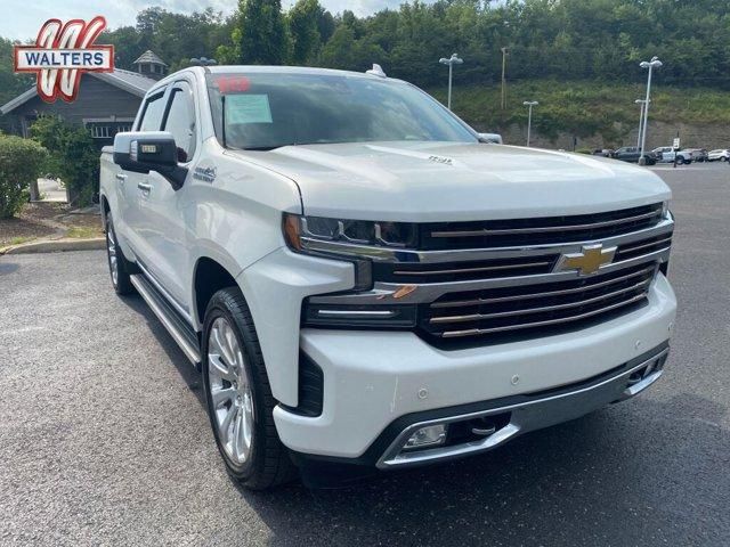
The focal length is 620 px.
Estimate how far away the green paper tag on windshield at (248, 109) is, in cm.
342.8
